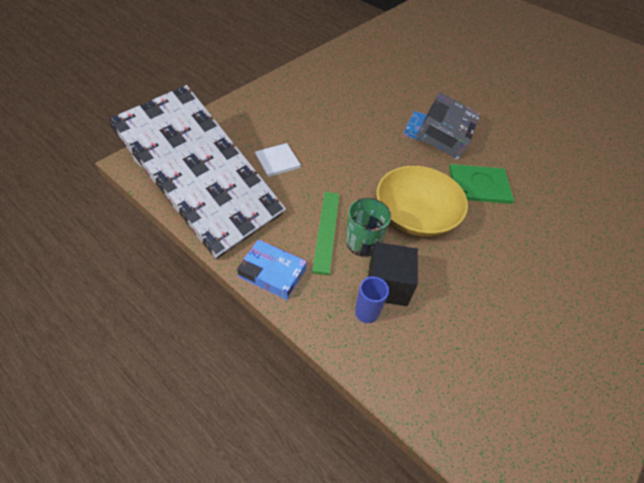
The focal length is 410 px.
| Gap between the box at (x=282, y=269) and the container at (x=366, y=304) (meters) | 0.081m |
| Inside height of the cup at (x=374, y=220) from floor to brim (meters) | 0.059m |
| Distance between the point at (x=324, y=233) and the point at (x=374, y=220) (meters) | 0.073m |
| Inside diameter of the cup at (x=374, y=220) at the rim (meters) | 0.053m |
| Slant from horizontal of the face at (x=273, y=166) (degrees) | 1° |
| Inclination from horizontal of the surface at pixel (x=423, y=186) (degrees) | 45° |
